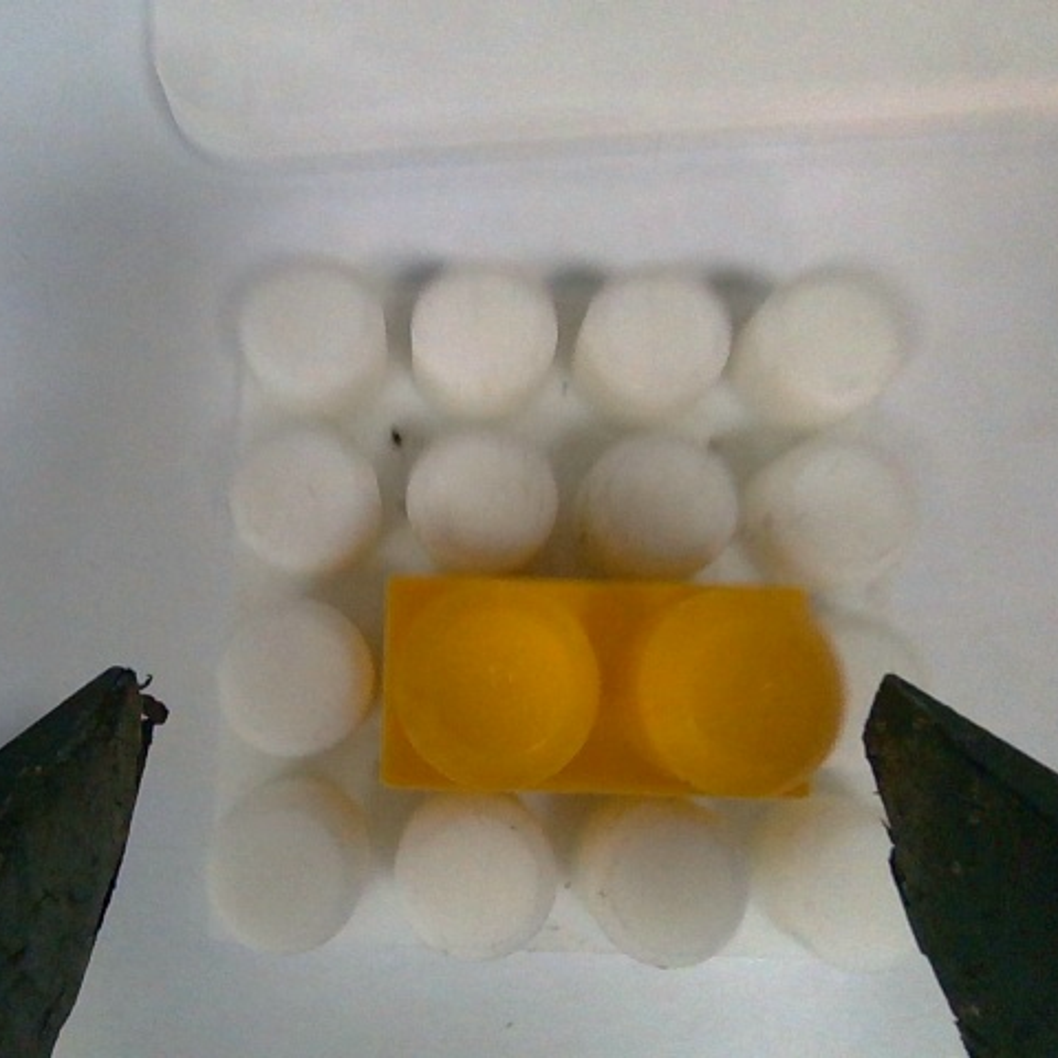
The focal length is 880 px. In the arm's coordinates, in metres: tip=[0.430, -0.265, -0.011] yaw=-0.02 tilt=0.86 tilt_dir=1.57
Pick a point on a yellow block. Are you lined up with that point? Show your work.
Yellow block: pixel (600, 686)
Spot straight below the gripper: (490, 716)
Offset right in the picture: about 0.016 m
Offset up in the picture: about 0.005 m
Picture right, in the arm's axes = (cos(yaw), sin(yaw)) = (cos(-0.02), sin(-0.02)) = (1.000, -0.020)
Picture up, in the arm's axes = (-sin(yaw), cos(yaw)) = (0.020, 1.000)
Move = offset right * picture right + offset up * picture up = 0.016 * (1.000, -0.020) + 0.005 * (0.020, 1.000) = (0.016, 0.005) m
Goal = tip + move = (0.430, -0.265) + (0.016, 0.005) = (0.446, -0.260) m
Distance to move = sqrt(0.016^2 + 0.005^2) = 0.017 m
Lined up (within 0.02 m)? 0.017 < 0.02, so yes
